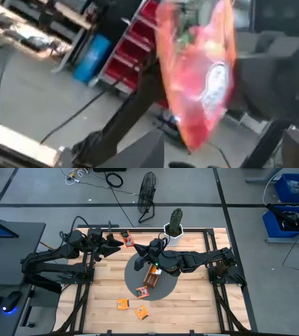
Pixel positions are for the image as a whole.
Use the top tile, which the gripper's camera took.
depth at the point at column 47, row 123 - 2.93 m.
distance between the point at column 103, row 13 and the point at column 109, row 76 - 0.95 m.
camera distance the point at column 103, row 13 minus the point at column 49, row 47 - 2.55 m.
